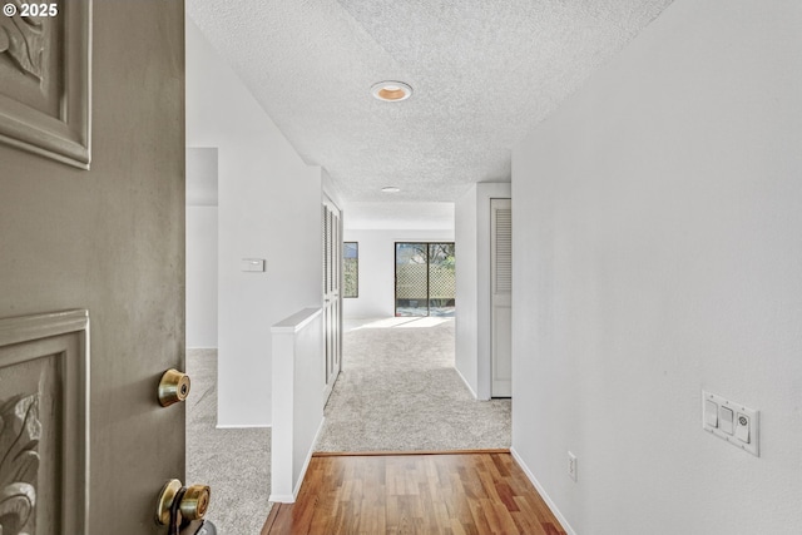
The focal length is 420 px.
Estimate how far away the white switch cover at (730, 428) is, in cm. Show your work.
Opposite edges: (703, 391), (758, 456)
Actual span ≈ 21.6 cm
Apparent span = √((758 − 703)² + (456 − 391)²) = 85 px
Distance = focal length × actual span / apparent span = 420 × 21.6 / 85 = 106.7 cm
